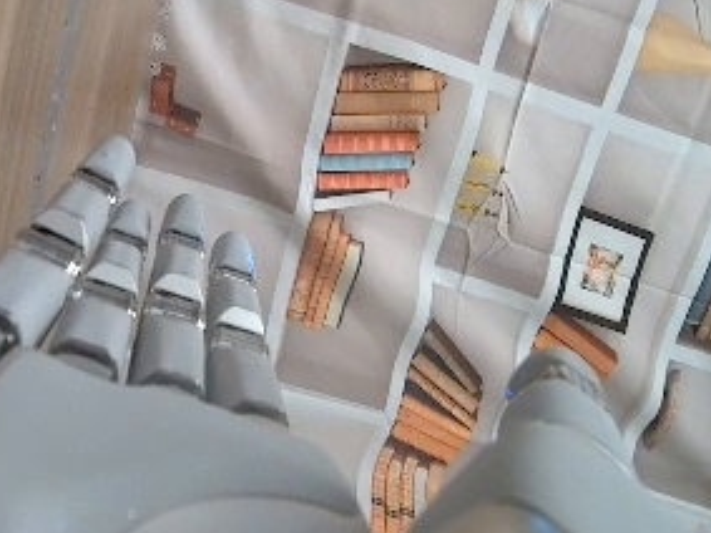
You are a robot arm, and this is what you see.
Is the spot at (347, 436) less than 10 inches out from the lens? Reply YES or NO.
NO
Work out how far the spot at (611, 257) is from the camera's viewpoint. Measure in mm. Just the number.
707
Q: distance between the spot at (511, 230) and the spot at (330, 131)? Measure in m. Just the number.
0.224
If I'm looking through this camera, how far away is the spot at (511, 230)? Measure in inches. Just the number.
26.4
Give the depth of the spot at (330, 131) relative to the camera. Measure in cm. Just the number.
59.6
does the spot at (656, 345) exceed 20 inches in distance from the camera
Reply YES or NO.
YES
